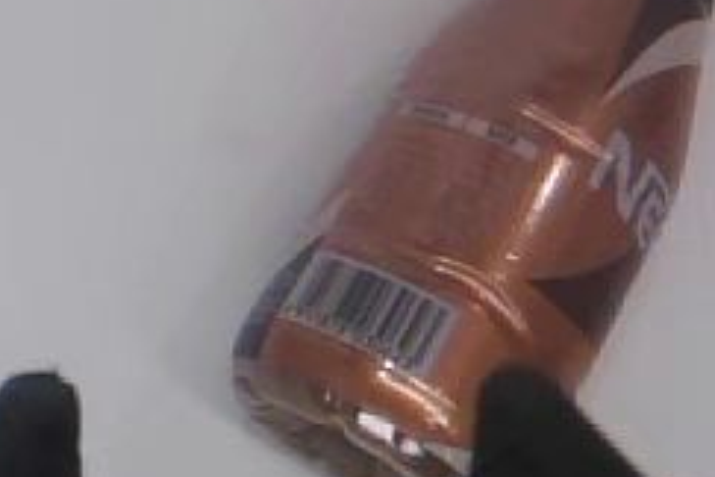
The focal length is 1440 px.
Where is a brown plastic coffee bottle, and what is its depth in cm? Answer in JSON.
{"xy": [501, 213], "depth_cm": 24.3}
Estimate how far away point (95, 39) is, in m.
0.308
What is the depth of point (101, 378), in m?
0.283
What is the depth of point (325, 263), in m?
0.248
